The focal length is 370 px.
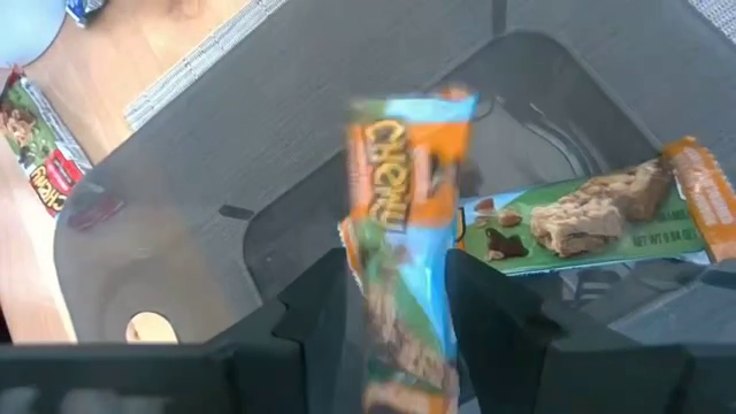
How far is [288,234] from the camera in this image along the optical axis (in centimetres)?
17.7

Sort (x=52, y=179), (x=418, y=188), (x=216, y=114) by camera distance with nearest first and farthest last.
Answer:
1. (x=418, y=188)
2. (x=216, y=114)
3. (x=52, y=179)

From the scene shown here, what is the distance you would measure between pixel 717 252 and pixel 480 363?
0.301 ft

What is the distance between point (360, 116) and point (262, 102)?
0.04 m

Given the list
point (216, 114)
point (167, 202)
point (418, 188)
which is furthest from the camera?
point (167, 202)

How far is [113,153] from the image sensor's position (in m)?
0.11

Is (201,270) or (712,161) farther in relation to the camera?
(201,270)

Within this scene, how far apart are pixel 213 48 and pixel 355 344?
0.600 feet

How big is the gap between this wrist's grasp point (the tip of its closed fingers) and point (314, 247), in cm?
7.3

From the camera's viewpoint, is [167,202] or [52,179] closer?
[167,202]

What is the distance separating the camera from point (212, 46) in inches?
8.52

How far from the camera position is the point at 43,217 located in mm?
246

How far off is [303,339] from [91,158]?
250 millimetres

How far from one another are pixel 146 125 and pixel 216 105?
21mm

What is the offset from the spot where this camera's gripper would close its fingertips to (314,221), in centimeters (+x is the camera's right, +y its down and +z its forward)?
(-3.5, -1.2, 6.5)

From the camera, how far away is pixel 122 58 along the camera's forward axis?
24.0 cm

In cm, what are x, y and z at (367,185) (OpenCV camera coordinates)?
(0.0, -0.6, 9.4)

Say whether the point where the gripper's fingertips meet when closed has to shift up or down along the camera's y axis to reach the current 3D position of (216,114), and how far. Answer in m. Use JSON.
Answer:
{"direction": "up", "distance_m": 0.048}

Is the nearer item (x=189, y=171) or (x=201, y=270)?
(x=189, y=171)

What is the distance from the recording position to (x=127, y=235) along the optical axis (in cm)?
13.1

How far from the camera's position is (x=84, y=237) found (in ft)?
0.40

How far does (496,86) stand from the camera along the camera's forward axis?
15.9 cm

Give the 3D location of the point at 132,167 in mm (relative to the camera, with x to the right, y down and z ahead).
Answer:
(-75, -13, 118)

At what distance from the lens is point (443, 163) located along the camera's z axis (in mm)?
95

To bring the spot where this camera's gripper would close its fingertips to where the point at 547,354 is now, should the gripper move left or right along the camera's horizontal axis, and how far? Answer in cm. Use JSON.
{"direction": "right", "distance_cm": 1.8}

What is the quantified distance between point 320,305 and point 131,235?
0.324 feet

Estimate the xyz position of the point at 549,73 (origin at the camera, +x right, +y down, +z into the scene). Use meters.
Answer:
(0.076, -0.056, 0.153)
